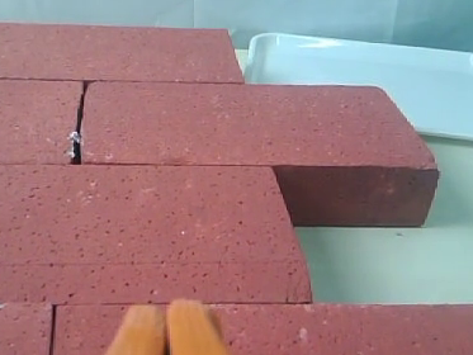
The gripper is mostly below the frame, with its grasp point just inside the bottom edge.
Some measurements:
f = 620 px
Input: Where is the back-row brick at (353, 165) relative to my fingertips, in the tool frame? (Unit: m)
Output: 0.119m right, 0.056m down and 0.275m forward.
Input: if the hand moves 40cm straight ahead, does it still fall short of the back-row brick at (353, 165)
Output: No.
